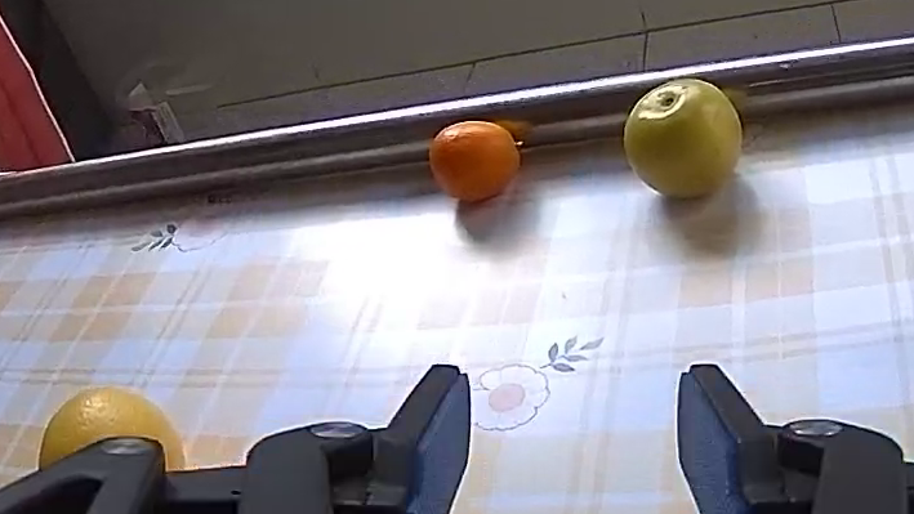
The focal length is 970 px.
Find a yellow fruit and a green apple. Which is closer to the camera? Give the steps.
Yellow fruit: pixel (102, 412), depth ≈ 29.7 cm
Green apple: pixel (682, 139), depth ≈ 37.3 cm
Depths: 29.7 < 37.3
Answer: yellow fruit
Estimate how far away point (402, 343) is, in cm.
36.7
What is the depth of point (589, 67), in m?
1.491
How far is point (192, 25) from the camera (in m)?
1.638
